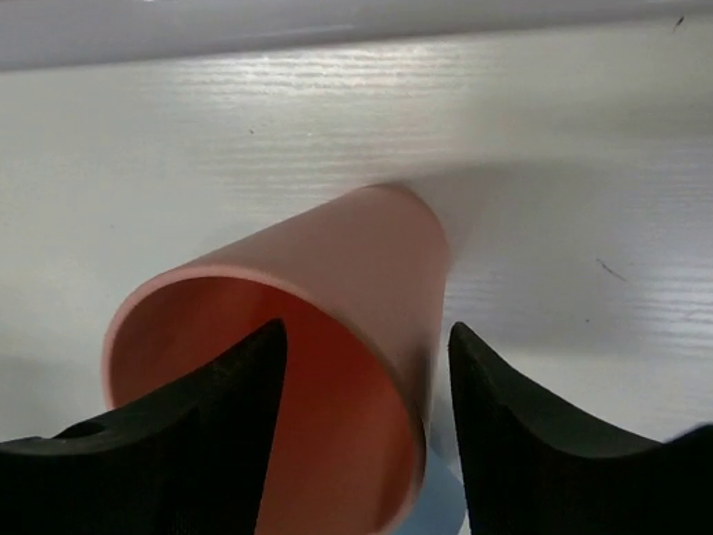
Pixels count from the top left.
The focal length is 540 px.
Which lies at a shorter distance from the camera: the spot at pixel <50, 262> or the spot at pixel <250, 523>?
It's the spot at pixel <250, 523>.
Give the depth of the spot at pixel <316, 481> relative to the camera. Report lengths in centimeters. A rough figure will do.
It's roughly 17 centimeters from the lens.
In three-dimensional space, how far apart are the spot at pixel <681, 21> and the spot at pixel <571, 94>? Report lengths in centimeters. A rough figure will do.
About 4 centimeters apart.
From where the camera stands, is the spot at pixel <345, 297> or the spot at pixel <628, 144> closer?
Closer: the spot at pixel <345, 297>
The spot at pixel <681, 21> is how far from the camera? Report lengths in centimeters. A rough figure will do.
Maybe 18 centimeters.
